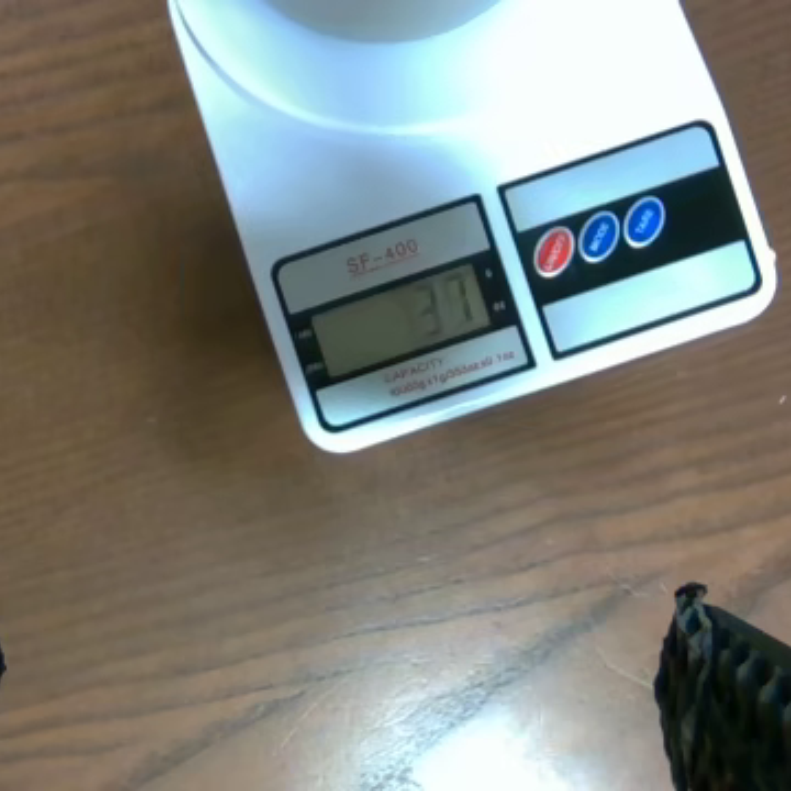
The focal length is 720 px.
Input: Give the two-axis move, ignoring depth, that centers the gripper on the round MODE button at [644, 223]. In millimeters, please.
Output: right: 96 mm and up: 25 mm
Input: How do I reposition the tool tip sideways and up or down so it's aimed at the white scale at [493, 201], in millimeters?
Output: right: 50 mm and up: 30 mm
